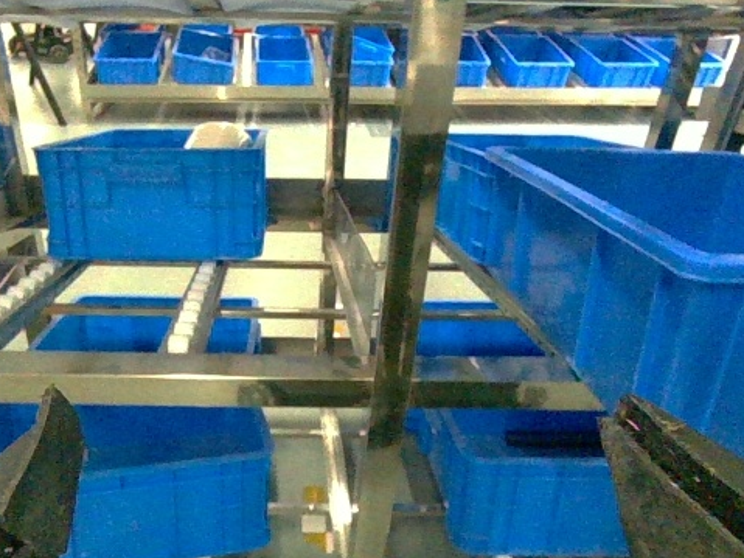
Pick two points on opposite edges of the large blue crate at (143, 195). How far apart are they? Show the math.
Physical size ≈ 30.9 cm
Edges: (44, 195), (264, 195)
Size in pixels = 264 - 44 = 220 px
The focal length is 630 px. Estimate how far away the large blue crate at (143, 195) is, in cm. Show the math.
Distance from the camera = focal length * physical size / size in pixels = 630 * 30.9 / 220 = 88.5 cm
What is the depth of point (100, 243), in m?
0.896
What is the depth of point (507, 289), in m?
0.797
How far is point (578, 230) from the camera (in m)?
0.589
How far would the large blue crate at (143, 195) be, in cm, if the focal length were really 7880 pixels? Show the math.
Distance from the camera = focal length * physical size / size in pixels = 7880 * 30.9 / 220 = 1106.8 cm
